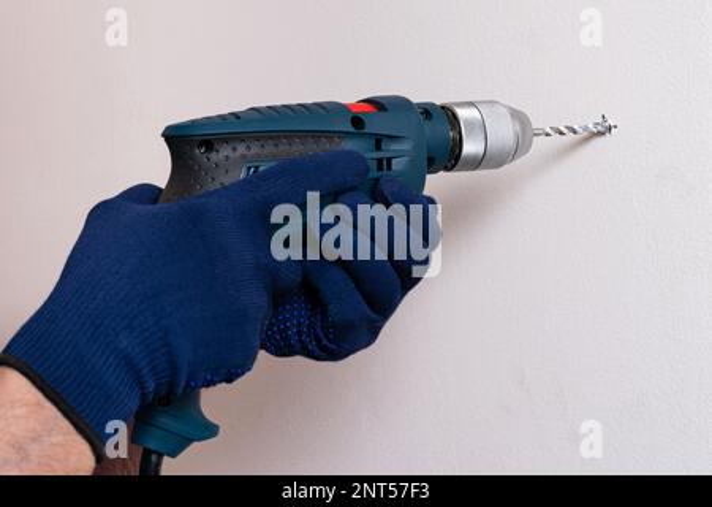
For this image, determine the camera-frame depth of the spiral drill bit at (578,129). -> Around 88.9 centimeters.
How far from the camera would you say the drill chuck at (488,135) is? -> Around 86.4 centimeters.
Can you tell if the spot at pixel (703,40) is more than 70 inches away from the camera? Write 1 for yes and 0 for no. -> 0
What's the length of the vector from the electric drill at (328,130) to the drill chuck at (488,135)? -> Around 10.9 centimeters.
